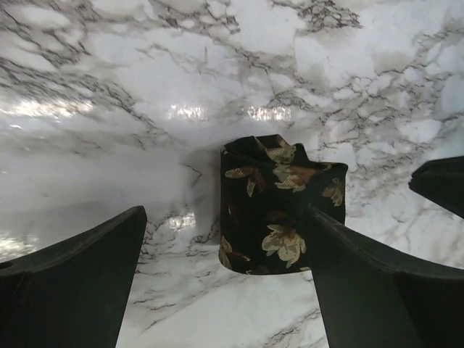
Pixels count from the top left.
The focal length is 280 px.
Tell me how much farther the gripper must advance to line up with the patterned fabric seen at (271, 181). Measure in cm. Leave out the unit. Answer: 1.9
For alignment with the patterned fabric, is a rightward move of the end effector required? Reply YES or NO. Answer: YES.
